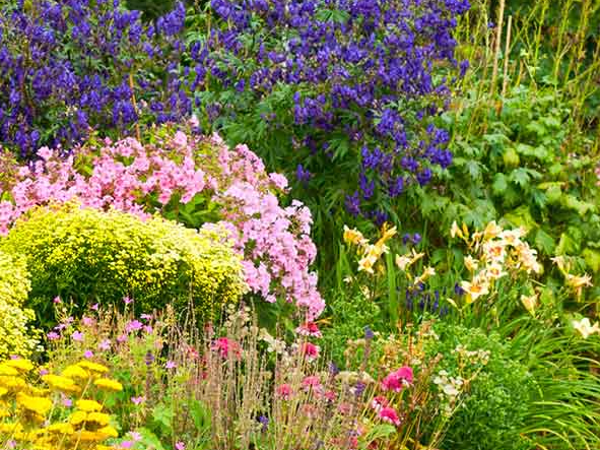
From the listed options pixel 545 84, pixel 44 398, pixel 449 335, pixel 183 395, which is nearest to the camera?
pixel 44 398

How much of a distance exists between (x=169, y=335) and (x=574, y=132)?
2.69 metres

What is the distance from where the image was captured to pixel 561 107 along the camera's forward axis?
689 centimetres

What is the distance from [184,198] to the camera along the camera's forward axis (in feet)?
18.2

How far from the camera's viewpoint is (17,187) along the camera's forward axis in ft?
18.1

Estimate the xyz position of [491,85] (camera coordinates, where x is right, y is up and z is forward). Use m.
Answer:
(0.82, 0.60, 6.77)

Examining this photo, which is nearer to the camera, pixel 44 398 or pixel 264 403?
pixel 44 398

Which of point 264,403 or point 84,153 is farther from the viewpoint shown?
point 84,153

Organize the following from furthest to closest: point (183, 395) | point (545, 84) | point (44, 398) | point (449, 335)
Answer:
point (545, 84), point (449, 335), point (183, 395), point (44, 398)

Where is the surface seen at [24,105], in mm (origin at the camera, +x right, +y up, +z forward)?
(-1055, 461, 5916)

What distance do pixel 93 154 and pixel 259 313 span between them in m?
0.88

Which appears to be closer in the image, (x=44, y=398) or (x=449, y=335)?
(x=44, y=398)

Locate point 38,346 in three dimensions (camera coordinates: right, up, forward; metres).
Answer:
(-0.79, -0.37, 4.63)

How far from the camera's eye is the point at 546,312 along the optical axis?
5.95 meters

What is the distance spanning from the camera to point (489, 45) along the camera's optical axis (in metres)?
7.63

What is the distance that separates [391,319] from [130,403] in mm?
1558

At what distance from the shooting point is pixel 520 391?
5.19 metres

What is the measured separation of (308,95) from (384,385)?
4.89 ft

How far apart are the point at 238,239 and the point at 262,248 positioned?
0.14m

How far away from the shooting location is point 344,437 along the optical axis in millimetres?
4300

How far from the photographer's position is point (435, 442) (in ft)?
16.2

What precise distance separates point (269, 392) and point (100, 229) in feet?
2.54

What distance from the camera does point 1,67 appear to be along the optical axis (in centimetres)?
588
